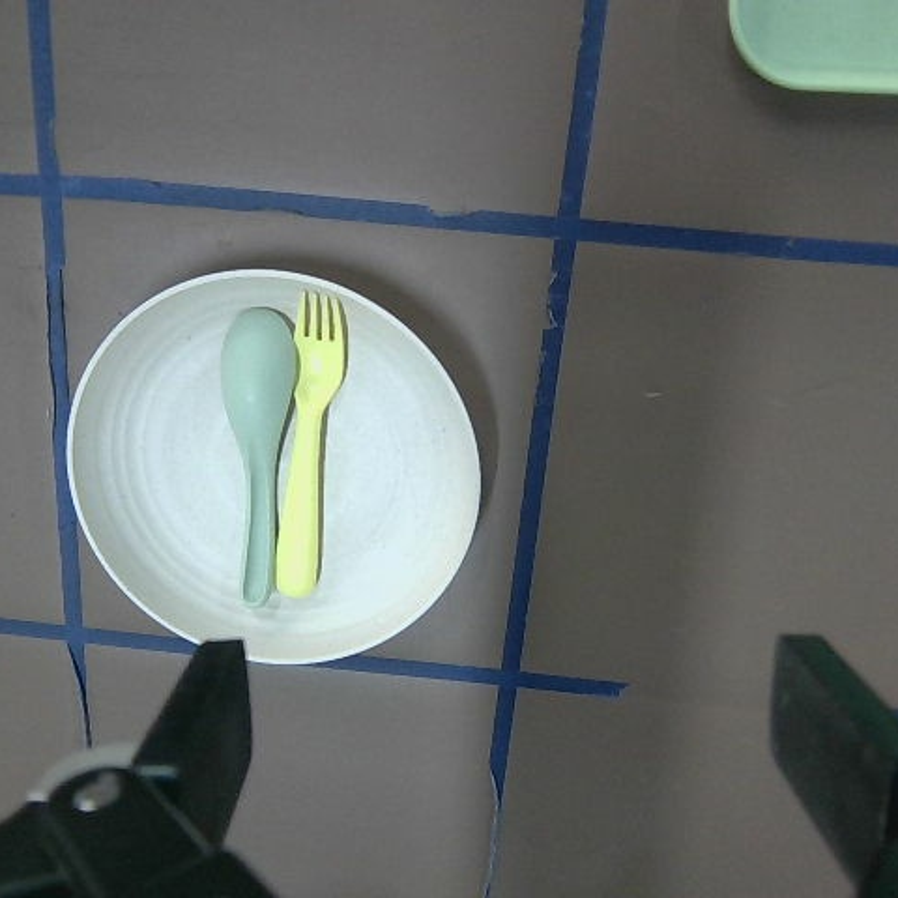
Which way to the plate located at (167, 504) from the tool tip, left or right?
left

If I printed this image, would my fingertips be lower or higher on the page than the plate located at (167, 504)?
lower

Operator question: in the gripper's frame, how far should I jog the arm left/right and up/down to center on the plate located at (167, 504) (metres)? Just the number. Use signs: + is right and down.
[-0.160, 0.051]

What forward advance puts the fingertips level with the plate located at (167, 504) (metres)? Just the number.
0.282

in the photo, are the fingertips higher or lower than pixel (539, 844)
higher

